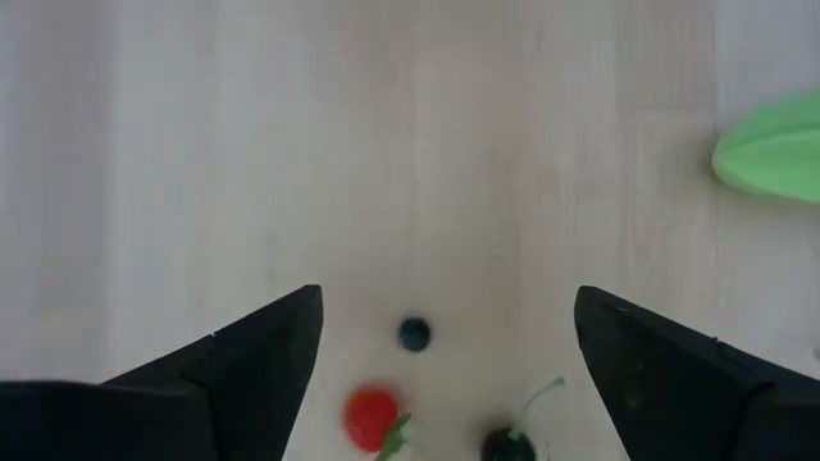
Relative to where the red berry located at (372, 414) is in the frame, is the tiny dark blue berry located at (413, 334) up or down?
Up

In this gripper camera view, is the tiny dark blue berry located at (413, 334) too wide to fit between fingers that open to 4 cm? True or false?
False

